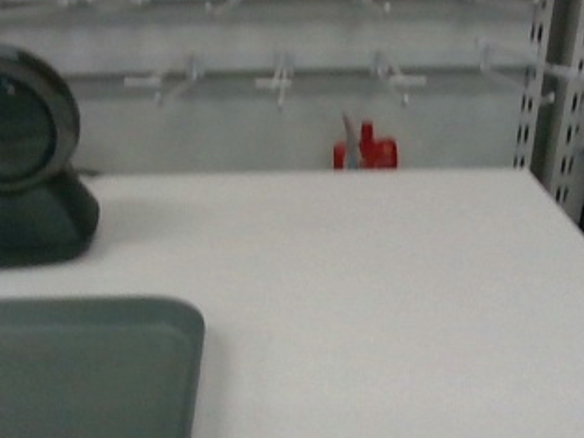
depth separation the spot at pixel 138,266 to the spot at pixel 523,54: 23.7 inches
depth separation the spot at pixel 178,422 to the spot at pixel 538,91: 31.8 inches
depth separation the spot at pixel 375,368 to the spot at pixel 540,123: 31.2 inches
